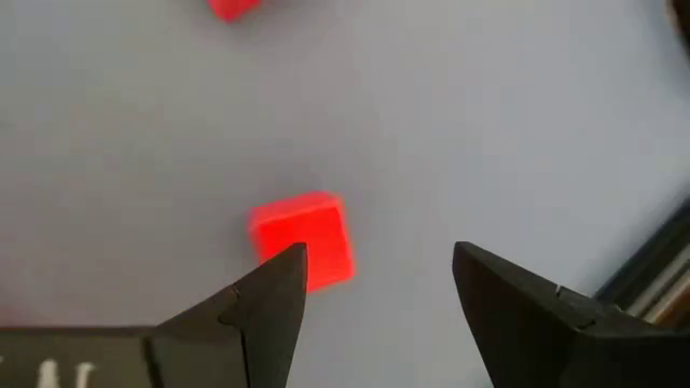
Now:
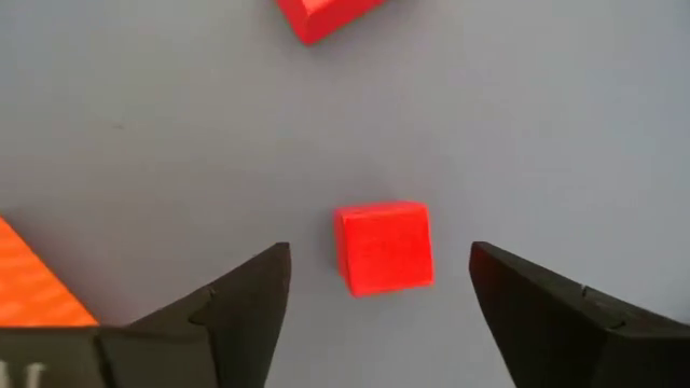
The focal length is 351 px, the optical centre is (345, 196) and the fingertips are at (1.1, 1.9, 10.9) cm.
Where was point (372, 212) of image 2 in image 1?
[290, 210]
